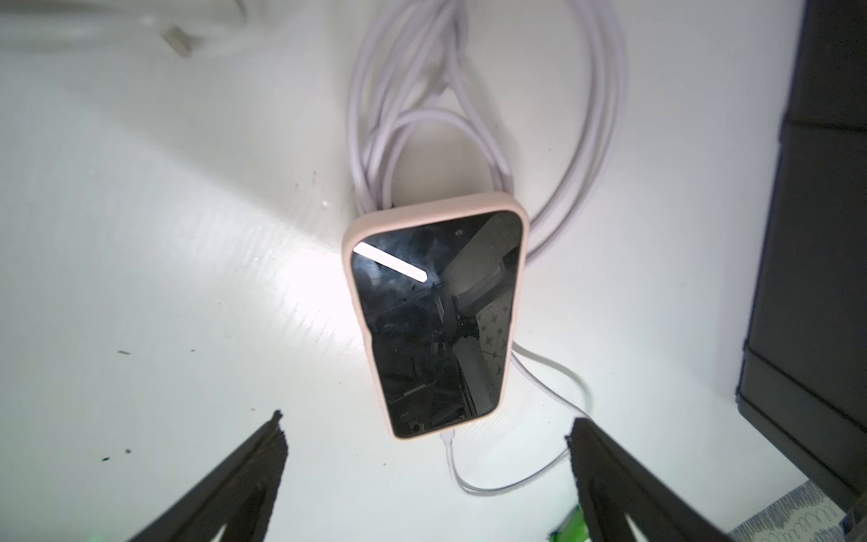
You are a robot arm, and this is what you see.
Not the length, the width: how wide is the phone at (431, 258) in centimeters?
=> 7 cm
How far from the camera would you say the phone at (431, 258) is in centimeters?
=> Maybe 12 cm.
